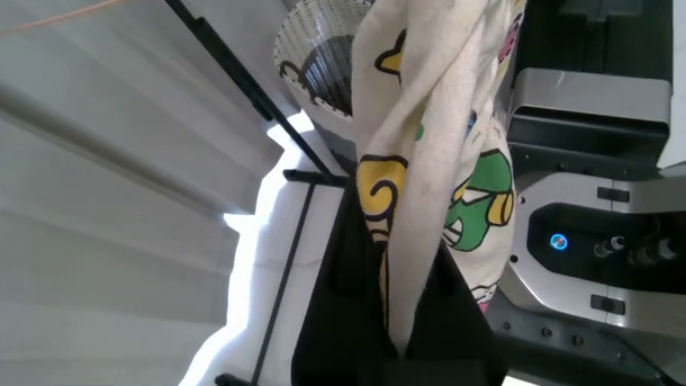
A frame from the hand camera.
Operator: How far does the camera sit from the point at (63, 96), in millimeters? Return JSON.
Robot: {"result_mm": 781}
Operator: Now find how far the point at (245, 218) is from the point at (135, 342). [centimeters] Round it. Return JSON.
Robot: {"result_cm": 51}
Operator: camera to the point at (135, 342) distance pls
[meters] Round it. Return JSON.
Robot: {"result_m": 1.02}
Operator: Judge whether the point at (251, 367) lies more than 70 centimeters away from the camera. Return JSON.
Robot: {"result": true}
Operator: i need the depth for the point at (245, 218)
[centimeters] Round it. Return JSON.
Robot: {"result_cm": 134}
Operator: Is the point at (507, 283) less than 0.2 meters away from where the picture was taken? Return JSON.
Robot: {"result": false}
